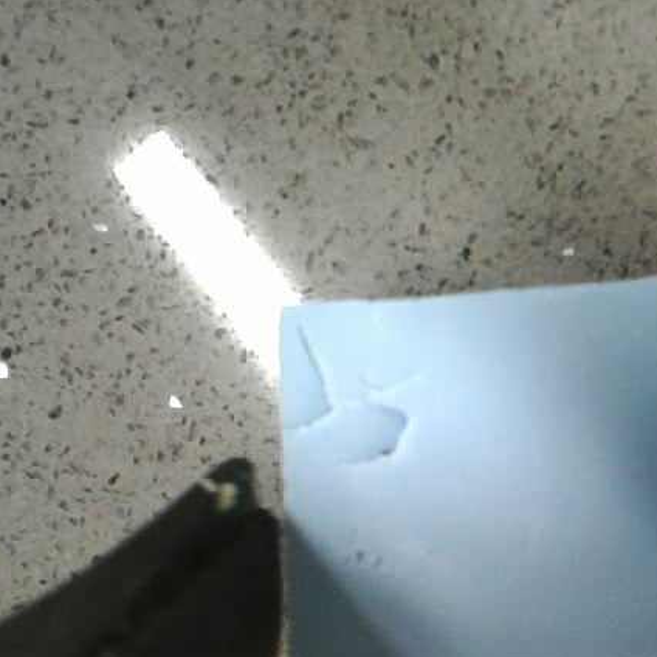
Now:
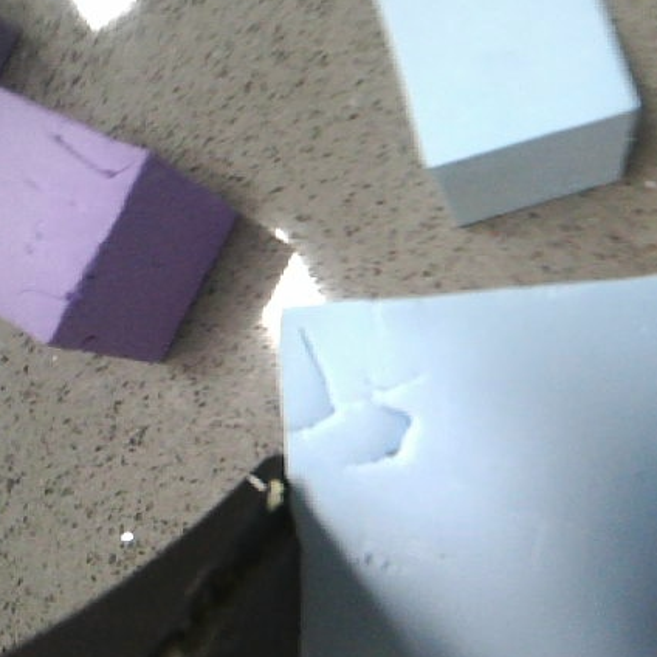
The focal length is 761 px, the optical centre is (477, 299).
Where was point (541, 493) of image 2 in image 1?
moved
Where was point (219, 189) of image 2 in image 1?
out of view
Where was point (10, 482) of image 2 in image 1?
out of view
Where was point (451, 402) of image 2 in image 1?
moved
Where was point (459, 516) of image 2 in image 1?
moved
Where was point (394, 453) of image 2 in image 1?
moved
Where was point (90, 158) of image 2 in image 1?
out of view
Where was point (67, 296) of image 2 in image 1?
out of view
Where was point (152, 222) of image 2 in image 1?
out of view
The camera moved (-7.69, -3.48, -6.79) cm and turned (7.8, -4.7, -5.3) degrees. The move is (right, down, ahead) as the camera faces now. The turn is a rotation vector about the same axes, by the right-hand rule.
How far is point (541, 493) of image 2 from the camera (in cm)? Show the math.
In image 1: it moved, so can't triangulate
Depth by eye ≈ 11.3 cm
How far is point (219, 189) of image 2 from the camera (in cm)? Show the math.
In image 1: out of view, so can't triangulate
Depth by eye ≈ 27.1 cm
